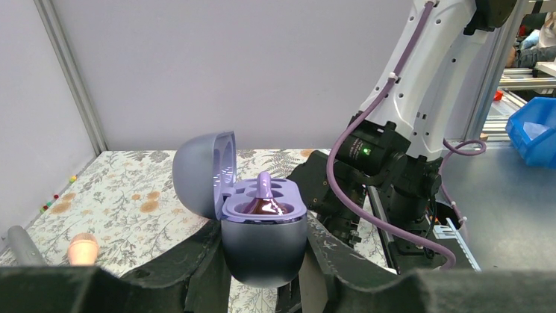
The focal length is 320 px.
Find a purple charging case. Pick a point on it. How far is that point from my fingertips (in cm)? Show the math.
Where the fingertips would meet: at (264, 215), depth ≈ 14.9 cm
Purple charging case: at (264, 239), depth ≈ 10.5 cm
Forward = object depth − fingertip depth = 10.5 − 14.9 = -4.4 cm
Right of the fingertips ≈ 0.1 cm
Down from the fingertips ≈ 0.2 cm
Total distance = √(forward² + right² + down²) = √((-4.4)² + 0.1² + 0.2²) = 4.4 cm
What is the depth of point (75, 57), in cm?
79.9
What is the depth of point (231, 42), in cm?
76.1
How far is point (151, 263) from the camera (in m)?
0.082
